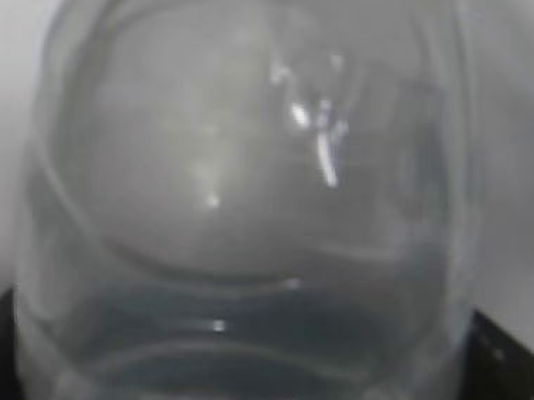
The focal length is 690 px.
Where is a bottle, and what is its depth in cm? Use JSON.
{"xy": [300, 273], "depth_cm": 12.9}
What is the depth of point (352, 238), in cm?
12.9
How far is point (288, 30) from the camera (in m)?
0.118
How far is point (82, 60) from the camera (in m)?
0.119
